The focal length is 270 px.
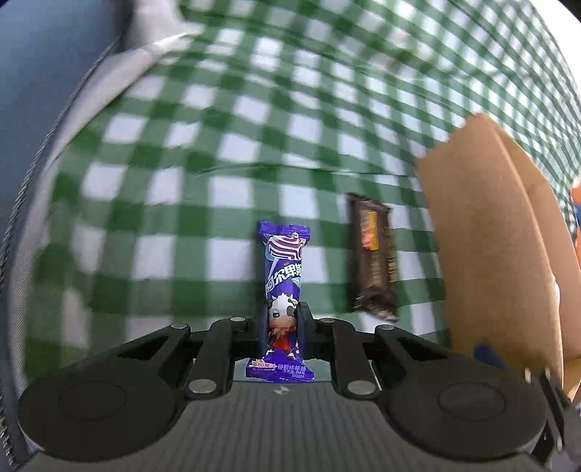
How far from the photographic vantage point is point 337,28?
30.7 centimetres

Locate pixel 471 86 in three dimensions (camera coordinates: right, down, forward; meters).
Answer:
(0.393, -0.328, 0.392)

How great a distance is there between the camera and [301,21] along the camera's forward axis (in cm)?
30.0

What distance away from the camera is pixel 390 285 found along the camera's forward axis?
223mm

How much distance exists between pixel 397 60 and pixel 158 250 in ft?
1.51

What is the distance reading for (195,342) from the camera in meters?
0.09

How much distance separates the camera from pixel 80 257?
0.14m

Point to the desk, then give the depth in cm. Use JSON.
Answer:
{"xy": [182, 218], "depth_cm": 19.1}

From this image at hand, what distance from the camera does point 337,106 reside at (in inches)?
12.49

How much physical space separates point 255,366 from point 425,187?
30.2 cm

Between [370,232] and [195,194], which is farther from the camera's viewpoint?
[370,232]

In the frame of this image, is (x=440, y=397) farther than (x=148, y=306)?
No

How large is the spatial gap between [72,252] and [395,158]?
35.4 centimetres

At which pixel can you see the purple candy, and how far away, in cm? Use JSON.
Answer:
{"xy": [282, 287], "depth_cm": 15.3}

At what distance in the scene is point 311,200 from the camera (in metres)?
0.24

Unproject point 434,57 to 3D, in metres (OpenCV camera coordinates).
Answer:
(0.271, -0.333, 0.342)

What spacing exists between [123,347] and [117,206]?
0.14m

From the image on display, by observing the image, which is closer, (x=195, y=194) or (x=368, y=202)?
(x=195, y=194)

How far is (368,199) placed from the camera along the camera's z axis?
0.26 meters
